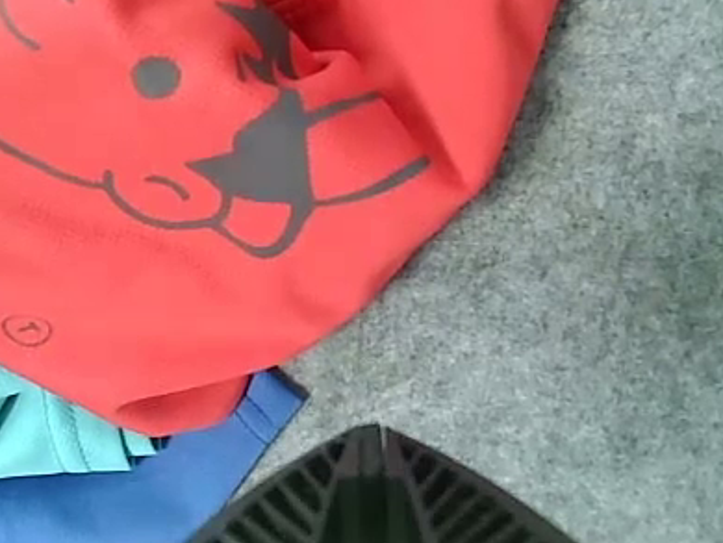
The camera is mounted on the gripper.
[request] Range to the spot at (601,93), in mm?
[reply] 241
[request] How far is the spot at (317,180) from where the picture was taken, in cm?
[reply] 18.7
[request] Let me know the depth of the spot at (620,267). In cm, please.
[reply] 23.4
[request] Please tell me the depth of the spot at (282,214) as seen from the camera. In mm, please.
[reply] 195
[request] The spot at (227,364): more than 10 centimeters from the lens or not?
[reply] yep
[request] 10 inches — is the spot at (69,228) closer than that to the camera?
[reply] yep
